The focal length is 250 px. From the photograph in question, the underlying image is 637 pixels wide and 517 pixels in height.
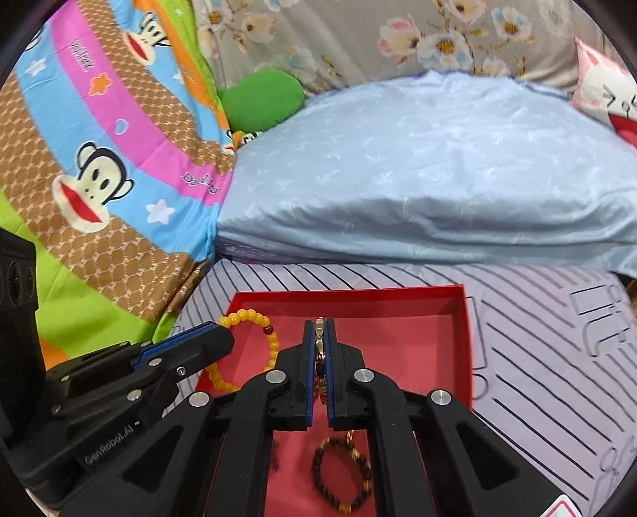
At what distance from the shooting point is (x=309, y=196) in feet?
1.217

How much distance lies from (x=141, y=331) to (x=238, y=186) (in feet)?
1.176

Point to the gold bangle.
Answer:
(320, 350)

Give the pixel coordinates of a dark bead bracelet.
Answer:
[342, 473]

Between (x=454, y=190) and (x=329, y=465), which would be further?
(x=454, y=190)

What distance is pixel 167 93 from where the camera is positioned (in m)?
0.456

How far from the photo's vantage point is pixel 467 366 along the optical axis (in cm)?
14.4

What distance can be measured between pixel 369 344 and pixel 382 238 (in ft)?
0.586

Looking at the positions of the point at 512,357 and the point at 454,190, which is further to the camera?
the point at 454,190

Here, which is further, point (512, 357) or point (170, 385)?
point (512, 357)

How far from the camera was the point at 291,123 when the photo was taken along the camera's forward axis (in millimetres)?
741

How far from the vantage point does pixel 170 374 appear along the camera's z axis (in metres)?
0.088

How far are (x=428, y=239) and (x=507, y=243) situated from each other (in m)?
0.121

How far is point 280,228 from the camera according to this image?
15.84 inches

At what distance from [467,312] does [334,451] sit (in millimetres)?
158

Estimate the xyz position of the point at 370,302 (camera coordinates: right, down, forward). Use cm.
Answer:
(4.7, 3.2, 22.4)

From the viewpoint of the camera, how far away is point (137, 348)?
11.3 cm

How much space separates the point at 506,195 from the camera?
24.2 centimetres

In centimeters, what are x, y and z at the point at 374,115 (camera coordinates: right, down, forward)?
(14.4, -39.9, 54.8)
